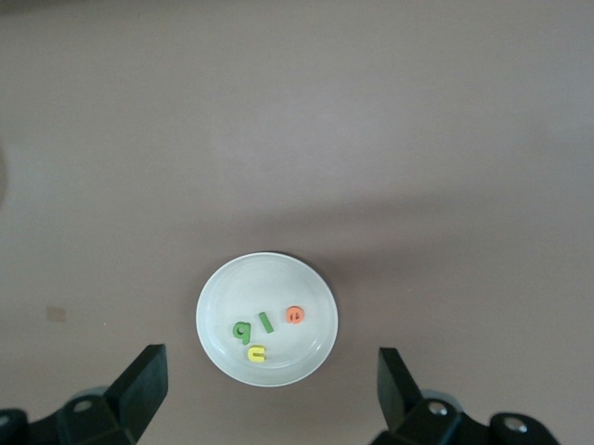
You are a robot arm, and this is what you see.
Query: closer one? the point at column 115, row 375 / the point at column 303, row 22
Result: In the comparison between the point at column 115, row 375 and the point at column 303, row 22, the closer to the camera is the point at column 303, row 22.
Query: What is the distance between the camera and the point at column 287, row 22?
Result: The point at column 287, row 22 appears at a camera distance of 46.7 cm.
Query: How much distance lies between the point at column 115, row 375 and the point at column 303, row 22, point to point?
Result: The direct distance between the point at column 115, row 375 and the point at column 303, row 22 works out to 58.2 cm.
